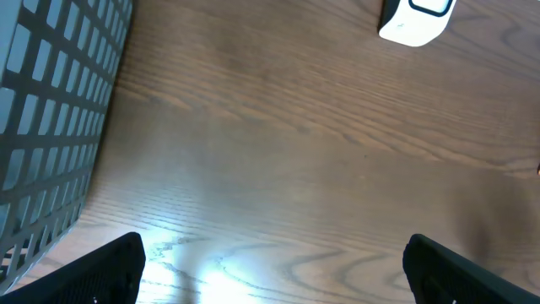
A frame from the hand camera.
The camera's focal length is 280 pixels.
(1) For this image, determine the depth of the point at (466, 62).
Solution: The point at (466, 62) sits 500 millimetres from the camera.
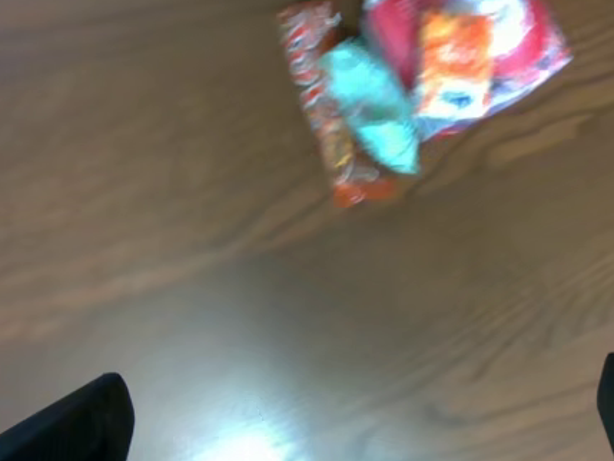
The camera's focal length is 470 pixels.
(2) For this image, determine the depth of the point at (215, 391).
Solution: The point at (215, 391) sits 400 millimetres from the camera.
